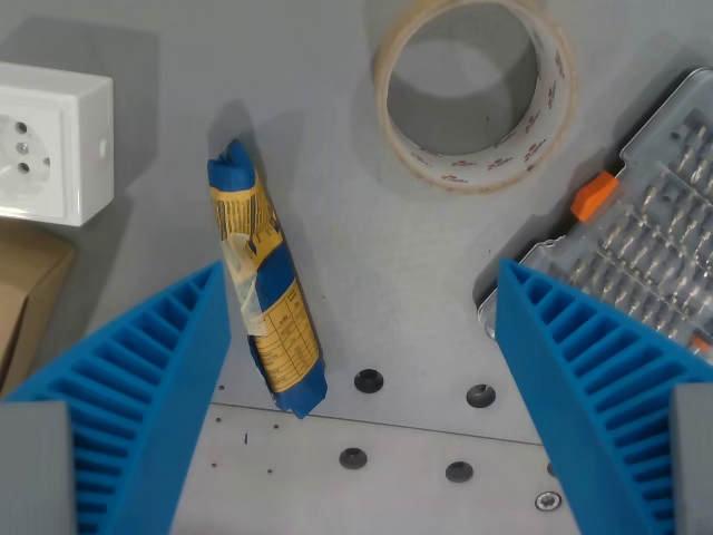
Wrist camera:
- What's the z-distance of the spot at (465, 101) from the camera, in cm? Roughly is fine.
- 34 centimetres
- What's the z-distance of the tape roll seen at (477, 95) from the camera, in cm? Roughly is fine.
- 34 centimetres
- What's the z-distance of the spot at (159, 329) from the camera, in cm? Roughly is fine.
- 12 centimetres
